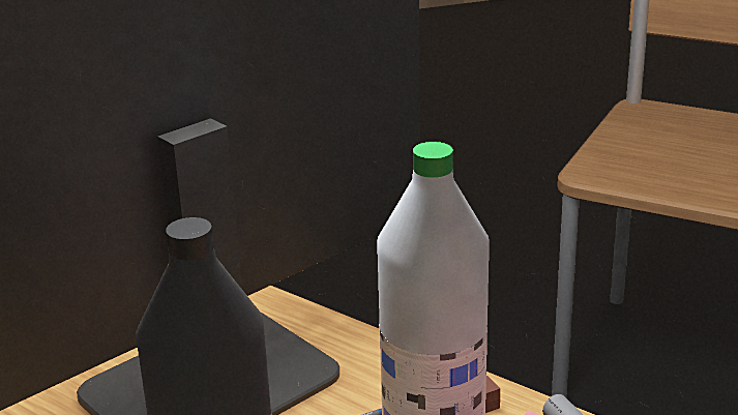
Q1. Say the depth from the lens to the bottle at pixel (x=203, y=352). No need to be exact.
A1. 73cm

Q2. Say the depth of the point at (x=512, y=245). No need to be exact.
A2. 259cm

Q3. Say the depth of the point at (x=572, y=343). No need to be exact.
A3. 223cm

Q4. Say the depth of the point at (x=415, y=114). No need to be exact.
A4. 116cm

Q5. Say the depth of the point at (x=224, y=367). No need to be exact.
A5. 74cm

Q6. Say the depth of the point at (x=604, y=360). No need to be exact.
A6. 217cm

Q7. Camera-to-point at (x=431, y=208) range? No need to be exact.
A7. 83cm

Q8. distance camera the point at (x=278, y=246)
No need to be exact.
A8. 109cm

